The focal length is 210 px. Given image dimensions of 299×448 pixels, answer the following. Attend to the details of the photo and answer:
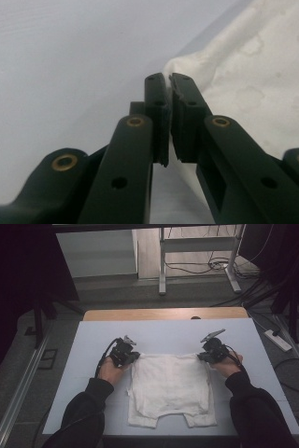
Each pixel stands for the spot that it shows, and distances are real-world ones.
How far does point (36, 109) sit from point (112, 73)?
0.05 m

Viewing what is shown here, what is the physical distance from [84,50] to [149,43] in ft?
0.14

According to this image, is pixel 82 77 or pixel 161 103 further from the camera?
pixel 82 77

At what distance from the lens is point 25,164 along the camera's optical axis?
0.12m

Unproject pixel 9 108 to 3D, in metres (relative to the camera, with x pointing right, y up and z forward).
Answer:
(-0.089, 0.002, 0.133)

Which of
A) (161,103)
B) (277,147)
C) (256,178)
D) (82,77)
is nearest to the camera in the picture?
(256,178)

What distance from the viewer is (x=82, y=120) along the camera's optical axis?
5.09 inches

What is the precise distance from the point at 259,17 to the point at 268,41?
0.02m

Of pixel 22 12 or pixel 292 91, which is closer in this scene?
pixel 292 91

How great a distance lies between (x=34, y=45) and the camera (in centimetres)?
14.7

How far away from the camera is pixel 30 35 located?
0.491 feet

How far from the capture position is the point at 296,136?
0.12 meters

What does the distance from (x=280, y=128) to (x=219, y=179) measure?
6.7cm

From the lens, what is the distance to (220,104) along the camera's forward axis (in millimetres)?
121

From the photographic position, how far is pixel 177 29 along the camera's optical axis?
144mm

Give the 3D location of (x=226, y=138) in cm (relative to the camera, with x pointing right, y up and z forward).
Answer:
(2.6, -0.9, 7.1)

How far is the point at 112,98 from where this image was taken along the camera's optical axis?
13.3cm

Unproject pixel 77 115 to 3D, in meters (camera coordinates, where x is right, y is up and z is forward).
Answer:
(-0.045, -0.002, 0.130)

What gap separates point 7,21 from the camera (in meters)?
0.15

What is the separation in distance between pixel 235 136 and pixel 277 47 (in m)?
0.10

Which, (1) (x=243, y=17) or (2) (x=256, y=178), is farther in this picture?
(1) (x=243, y=17)

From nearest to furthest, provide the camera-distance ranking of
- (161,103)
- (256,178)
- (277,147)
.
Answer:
1. (256,178)
2. (161,103)
3. (277,147)

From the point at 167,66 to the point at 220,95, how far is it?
0.04 meters
